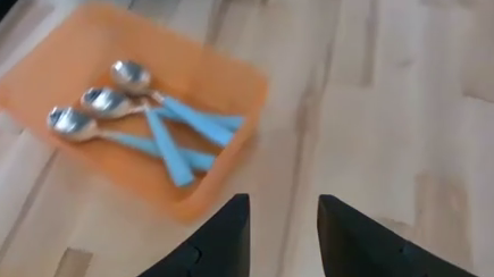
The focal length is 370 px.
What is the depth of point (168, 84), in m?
0.359
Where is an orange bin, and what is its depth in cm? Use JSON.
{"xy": [103, 35], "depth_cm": 33.8}
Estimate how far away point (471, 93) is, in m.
0.355
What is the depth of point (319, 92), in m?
0.355
